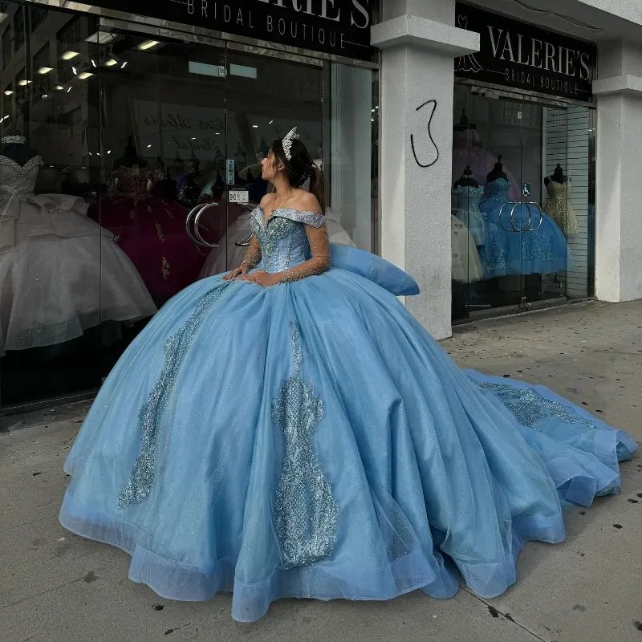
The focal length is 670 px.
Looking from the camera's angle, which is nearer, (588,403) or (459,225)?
(588,403)

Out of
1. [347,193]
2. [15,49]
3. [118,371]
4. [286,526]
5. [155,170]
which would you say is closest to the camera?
[286,526]

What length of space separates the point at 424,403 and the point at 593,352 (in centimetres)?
412

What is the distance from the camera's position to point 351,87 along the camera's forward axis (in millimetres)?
6074

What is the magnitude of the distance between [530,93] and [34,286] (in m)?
5.90

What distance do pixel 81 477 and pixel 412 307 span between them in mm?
4125

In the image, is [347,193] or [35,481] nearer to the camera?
[35,481]

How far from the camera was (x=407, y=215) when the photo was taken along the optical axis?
6.05 metres

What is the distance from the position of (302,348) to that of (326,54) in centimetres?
414

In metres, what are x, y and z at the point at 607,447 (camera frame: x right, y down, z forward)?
(1.38, 0.61, 3.21)

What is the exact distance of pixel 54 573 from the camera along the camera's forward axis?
236cm

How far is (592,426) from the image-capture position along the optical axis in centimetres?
345

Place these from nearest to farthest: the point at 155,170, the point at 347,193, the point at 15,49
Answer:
the point at 15,49, the point at 155,170, the point at 347,193

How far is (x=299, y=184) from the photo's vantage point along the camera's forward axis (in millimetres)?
2930

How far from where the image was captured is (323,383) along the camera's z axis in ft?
7.47

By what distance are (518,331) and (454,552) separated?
5.07 metres

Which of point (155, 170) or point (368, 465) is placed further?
point (155, 170)

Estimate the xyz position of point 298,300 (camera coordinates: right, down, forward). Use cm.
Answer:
(-9, -8, 259)

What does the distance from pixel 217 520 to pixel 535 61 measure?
7.17m

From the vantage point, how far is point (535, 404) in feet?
12.1

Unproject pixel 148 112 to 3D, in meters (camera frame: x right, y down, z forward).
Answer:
(-1.28, -1.54, 4.93)

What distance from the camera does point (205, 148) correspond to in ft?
17.0

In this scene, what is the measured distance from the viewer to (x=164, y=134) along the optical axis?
503cm
